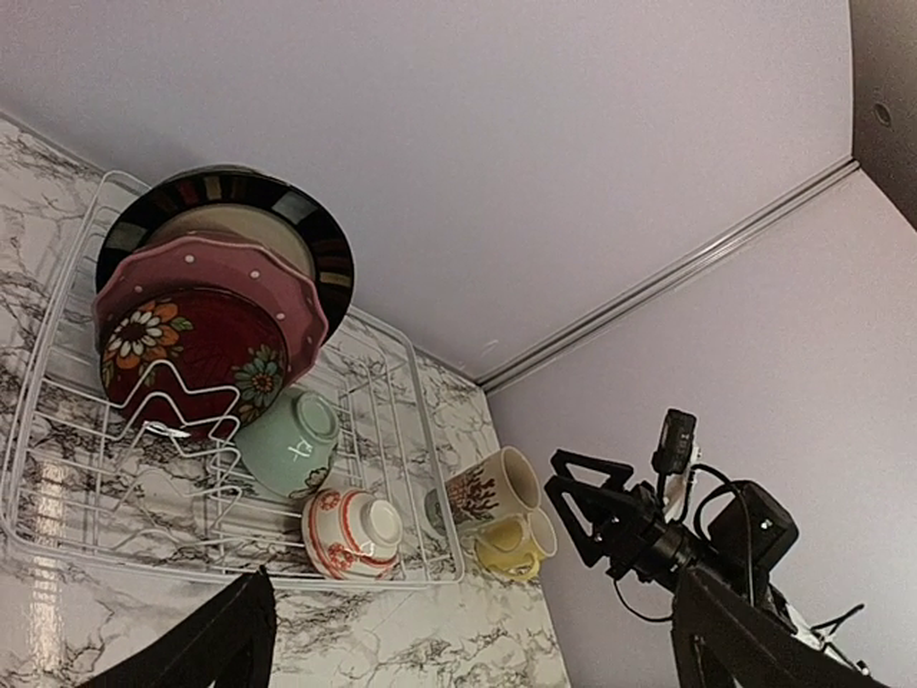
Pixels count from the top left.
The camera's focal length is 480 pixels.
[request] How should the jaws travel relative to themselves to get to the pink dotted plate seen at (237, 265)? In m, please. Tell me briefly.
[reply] I'd say 0.169 meters left, 0.011 meters up and 0.254 meters forward.
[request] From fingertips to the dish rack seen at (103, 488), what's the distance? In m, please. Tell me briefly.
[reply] 0.356 meters away.
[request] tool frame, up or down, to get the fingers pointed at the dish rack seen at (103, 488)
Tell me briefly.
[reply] It's down.
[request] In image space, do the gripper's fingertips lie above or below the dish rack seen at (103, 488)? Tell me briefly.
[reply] The gripper's fingertips appear below the dish rack seen at (103, 488) in the frame.
